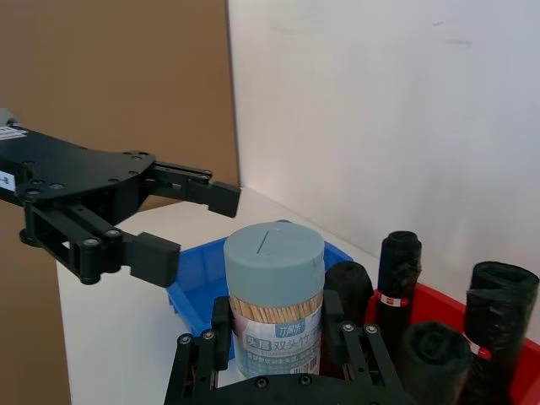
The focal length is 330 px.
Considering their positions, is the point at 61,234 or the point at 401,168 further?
the point at 401,168

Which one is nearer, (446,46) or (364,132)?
(446,46)

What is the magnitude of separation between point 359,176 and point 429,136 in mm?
149

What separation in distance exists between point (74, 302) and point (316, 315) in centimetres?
49.4

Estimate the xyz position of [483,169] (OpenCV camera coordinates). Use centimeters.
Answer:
(26.9, -4.2, 41.4)

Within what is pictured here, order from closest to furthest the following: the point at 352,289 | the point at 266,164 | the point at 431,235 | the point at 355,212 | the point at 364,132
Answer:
the point at 352,289
the point at 431,235
the point at 364,132
the point at 355,212
the point at 266,164

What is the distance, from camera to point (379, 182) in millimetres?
555

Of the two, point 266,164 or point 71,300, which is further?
point 266,164

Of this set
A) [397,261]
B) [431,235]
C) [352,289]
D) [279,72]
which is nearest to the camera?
[352,289]

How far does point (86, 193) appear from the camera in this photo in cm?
15.4

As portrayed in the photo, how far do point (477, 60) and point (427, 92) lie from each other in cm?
7.0

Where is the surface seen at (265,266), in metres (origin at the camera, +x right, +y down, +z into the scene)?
(-0.001, 0.026, 0.137)

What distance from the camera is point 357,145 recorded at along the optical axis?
1.887 feet

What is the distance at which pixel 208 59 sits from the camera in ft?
2.655

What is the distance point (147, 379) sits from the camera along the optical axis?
1.251ft

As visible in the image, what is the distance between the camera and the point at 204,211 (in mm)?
807

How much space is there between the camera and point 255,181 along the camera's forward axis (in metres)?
0.896

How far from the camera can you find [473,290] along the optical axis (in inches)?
11.02

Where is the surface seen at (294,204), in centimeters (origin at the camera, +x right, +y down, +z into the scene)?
(5.9, 0.4, 77.7)

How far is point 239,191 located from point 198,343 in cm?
9.9

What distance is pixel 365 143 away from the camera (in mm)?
559

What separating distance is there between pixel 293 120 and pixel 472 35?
0.366 meters

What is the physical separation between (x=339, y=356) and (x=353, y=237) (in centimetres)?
51.9
